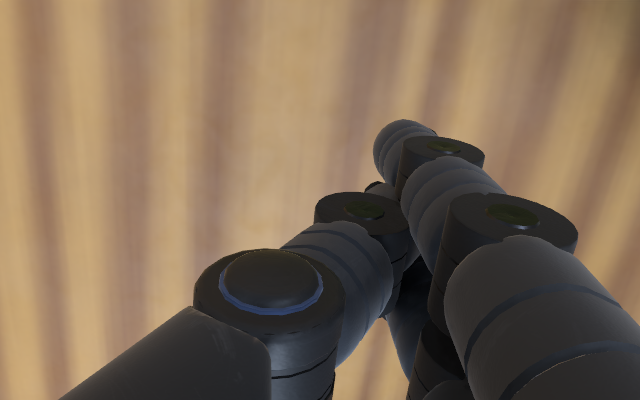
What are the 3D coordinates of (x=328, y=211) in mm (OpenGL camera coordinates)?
(2, -3, -122)

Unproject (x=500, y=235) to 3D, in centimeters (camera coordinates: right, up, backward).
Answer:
(3.1, -0.6, -8.6)

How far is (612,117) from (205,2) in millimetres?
214

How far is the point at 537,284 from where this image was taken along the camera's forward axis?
7.2cm

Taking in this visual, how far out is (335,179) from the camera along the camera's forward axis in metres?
0.28

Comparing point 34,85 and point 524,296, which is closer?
point 524,296

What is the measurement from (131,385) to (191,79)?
0.692 feet

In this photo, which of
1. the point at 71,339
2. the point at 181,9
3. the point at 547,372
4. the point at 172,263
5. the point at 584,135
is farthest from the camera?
the point at 71,339

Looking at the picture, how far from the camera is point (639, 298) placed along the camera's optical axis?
12.00 inches

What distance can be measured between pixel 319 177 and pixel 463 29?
103mm

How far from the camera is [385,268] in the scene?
11.1 cm

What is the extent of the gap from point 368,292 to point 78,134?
0.22 meters

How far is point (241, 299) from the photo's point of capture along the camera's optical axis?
0.271ft

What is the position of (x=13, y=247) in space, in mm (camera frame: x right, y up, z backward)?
(-176, -27, -290)

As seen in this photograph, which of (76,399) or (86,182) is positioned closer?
(76,399)

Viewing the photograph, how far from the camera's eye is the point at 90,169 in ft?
0.89

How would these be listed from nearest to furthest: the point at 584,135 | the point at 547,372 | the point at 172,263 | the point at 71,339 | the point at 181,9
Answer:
the point at 547,372 < the point at 181,9 < the point at 584,135 < the point at 172,263 < the point at 71,339

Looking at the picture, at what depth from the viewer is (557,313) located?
0.07 metres

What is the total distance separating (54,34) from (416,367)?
23.4 centimetres

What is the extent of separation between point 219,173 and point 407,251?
0.541 ft

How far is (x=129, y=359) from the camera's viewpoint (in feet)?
0.23

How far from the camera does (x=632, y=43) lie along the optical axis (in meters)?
0.25
